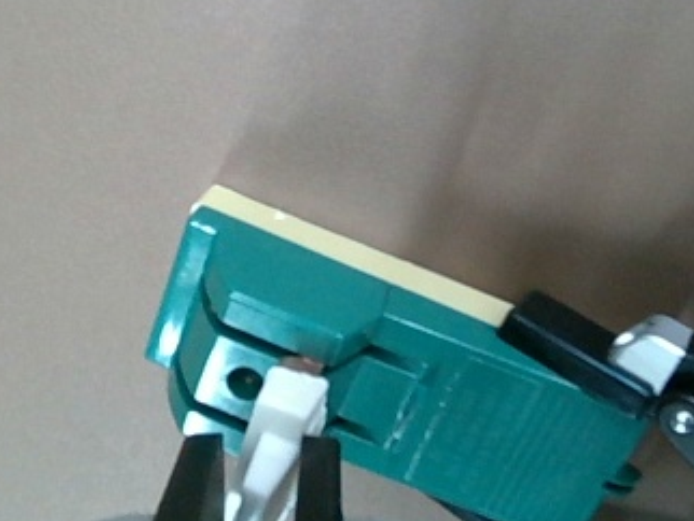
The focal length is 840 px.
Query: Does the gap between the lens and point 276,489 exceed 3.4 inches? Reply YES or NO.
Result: YES
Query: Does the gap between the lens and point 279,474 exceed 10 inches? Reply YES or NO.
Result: NO
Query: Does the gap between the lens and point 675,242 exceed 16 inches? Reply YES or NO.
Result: NO
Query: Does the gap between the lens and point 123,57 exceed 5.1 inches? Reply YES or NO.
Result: YES
